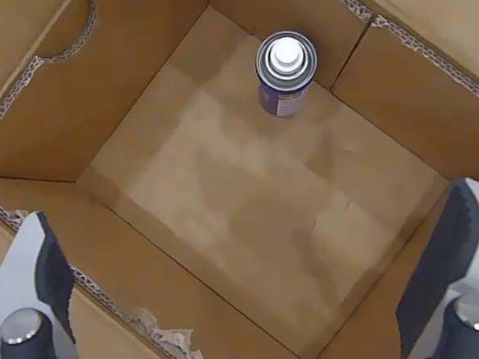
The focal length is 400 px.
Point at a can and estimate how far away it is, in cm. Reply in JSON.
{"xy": [284, 73], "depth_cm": 27.9}
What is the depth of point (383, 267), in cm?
36.6
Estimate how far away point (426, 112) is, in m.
0.282
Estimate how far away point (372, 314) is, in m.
0.327
